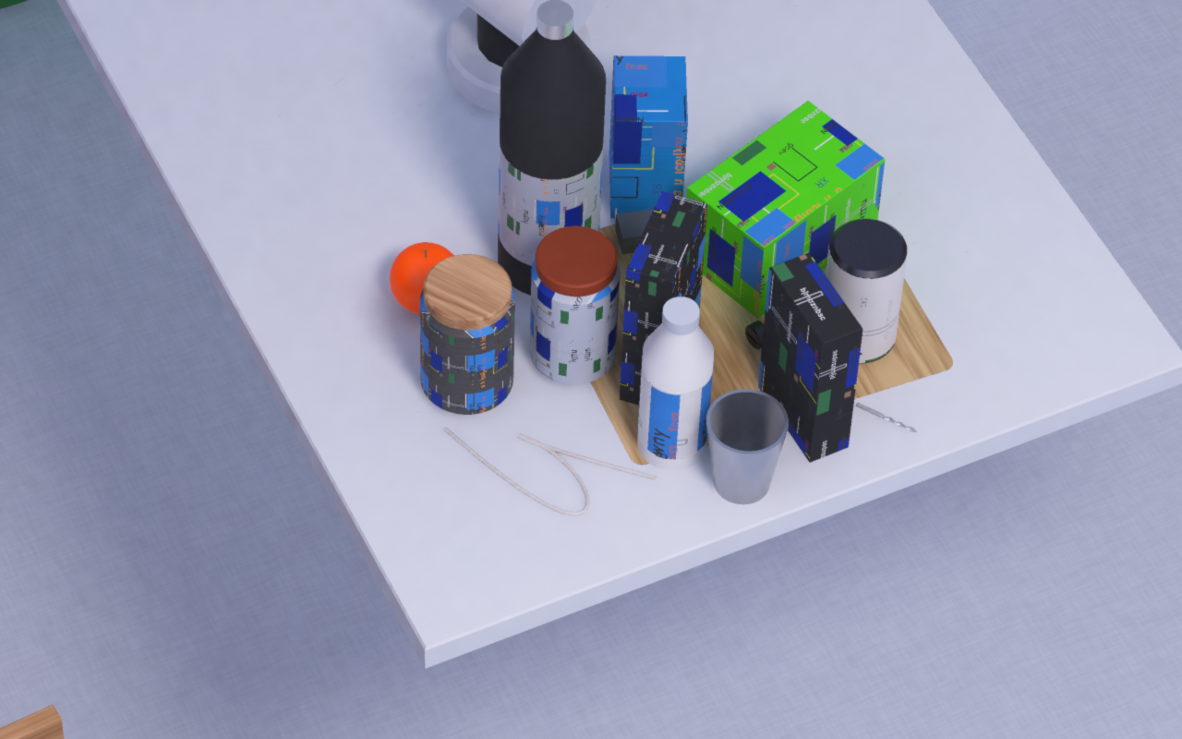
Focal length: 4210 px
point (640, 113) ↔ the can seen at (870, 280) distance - 0.8 ft.
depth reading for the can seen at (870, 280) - 11.6 ft.
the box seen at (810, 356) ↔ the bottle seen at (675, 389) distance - 0.4 ft.
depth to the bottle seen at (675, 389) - 11.3 ft.
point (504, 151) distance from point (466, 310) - 0.5 ft.
